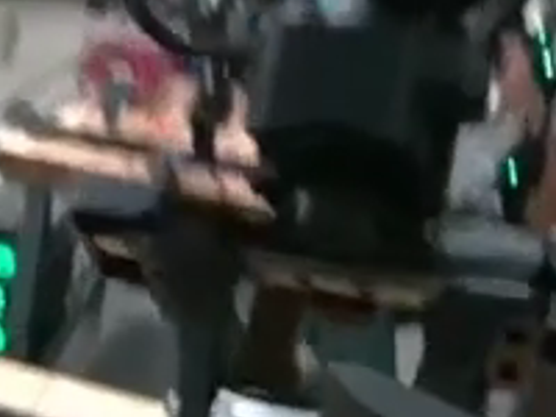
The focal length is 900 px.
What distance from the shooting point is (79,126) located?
1991 mm

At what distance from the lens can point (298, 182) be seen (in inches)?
11.37

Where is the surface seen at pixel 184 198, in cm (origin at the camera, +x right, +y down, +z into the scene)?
(-3.2, -0.3, 30.4)

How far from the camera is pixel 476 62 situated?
0.885ft

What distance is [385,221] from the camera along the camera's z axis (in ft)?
0.956

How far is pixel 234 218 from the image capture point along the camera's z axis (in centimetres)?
30.0

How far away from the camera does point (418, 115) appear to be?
0.866 feet

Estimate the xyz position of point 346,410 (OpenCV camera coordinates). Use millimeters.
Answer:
(7, 22, 103)

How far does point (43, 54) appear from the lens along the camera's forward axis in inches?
229.08

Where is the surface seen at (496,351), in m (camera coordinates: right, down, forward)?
(0.060, 0.042, 0.282)

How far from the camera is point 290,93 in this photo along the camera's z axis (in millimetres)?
265

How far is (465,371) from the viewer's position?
28.0cm
